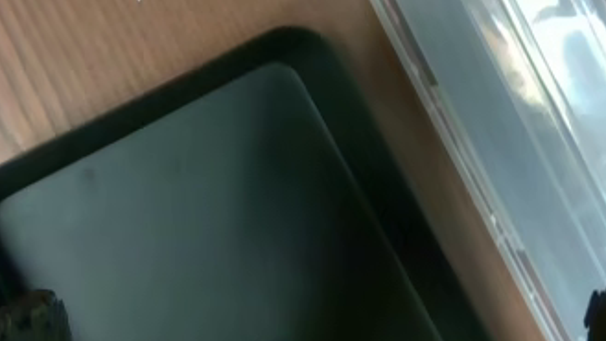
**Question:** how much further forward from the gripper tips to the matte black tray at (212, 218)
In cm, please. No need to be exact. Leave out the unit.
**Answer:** 17

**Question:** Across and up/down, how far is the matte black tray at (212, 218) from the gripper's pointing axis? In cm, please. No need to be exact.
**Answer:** 5 to the left; 10 down

